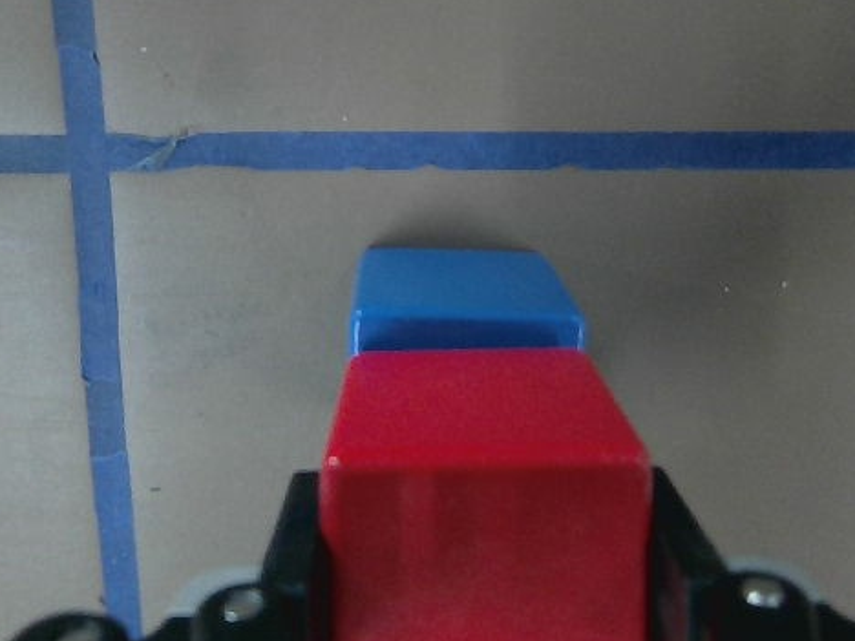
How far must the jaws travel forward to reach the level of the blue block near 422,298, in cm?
Approx. 2.9 cm.

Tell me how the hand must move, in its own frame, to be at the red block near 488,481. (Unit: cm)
0.0 cm right, 1.8 cm up, 2.5 cm back.

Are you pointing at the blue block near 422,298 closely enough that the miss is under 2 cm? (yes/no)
No.

